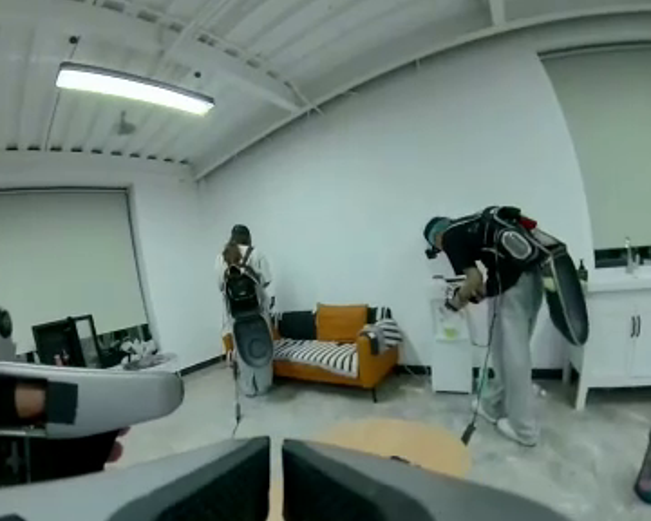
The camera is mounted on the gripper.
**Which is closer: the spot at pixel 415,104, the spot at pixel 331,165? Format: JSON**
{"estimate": "spot at pixel 415,104"}

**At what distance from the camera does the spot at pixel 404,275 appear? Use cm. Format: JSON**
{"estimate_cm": 237}

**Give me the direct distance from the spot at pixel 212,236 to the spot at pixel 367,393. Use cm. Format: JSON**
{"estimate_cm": 283}

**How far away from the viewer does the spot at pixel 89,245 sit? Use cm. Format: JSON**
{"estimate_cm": 243}

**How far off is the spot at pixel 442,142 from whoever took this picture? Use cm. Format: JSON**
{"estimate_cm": 218}

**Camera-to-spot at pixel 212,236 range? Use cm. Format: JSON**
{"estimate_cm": 358}

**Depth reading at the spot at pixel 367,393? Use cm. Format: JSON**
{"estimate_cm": 207}

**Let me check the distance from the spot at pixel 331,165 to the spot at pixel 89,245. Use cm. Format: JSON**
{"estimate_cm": 279}

